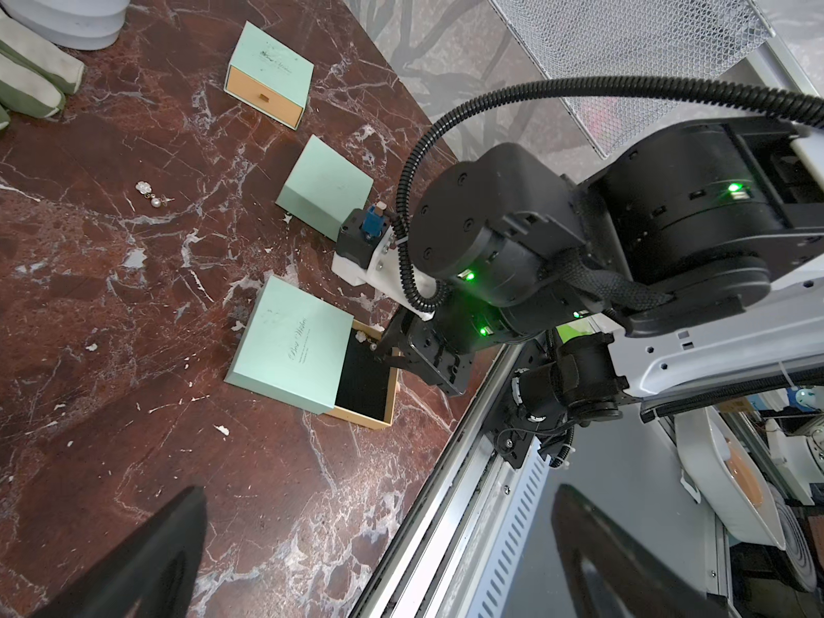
Input: If the gripper wants to line up with the earrings at (361, 336), which way should it move laterally?
Output: left
Input: If the goal is to move the gripper away from the drawer-style jewelry box at (293, 346), is the correct sideways direction left or right?
Output: right
Input: Does forward motion of 0.36 m put the gripper's fingertips on the far side of the point level with the earrings at (361, 336)?
Output: yes
